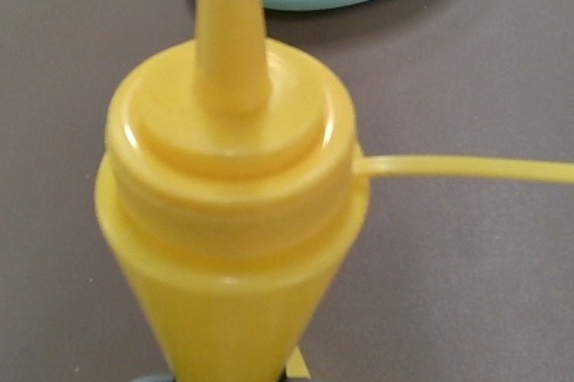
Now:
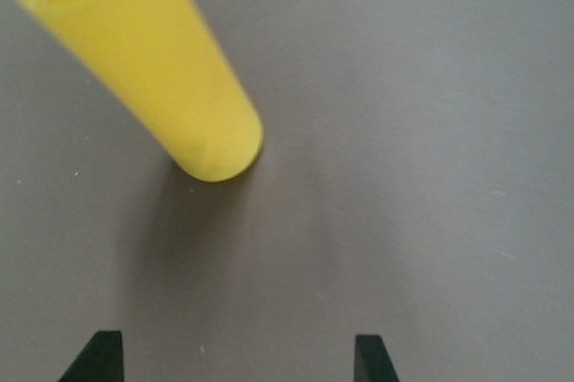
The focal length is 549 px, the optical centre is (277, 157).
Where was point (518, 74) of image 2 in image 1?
out of view
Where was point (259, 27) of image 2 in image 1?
hidden
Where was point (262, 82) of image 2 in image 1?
[331, 319]
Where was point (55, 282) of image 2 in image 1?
out of view
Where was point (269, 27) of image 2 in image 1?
hidden
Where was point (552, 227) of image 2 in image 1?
out of view
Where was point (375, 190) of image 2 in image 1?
out of view
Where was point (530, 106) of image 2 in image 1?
out of view
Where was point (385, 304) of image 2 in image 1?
out of view
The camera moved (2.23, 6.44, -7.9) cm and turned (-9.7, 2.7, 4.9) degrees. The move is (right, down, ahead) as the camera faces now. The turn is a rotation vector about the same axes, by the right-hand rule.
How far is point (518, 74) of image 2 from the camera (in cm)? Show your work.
In image 1: out of view, so can't triangulate
Depth ≈ 26.2 cm
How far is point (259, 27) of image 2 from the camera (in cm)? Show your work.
In image 1: hidden, so can't triangulate
Depth ≈ 31.3 cm
